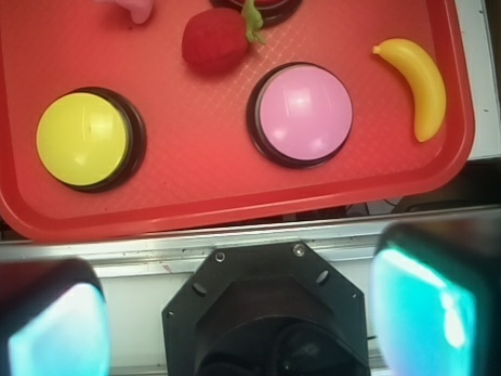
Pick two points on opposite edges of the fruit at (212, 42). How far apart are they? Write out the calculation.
Actual size ~ 6.6 cm
Endpoints: (182, 52), (261, 26)
Size in the image = sqrt((261 - 182)**2 + (52 - 26)**2) = 83 px
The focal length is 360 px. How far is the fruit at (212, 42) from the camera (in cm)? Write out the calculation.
Depth = focal length * actual size / size in the image = 360 * 6.6 / 83 = 28.6 cm
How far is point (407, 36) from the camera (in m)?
0.313
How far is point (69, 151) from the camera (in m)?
0.266
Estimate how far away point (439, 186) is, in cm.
28.8
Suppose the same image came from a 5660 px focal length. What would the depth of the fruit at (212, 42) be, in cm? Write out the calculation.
Depth = focal length * actual size / size in the image = 5660 * 6.6 / 83 = 450.1 cm
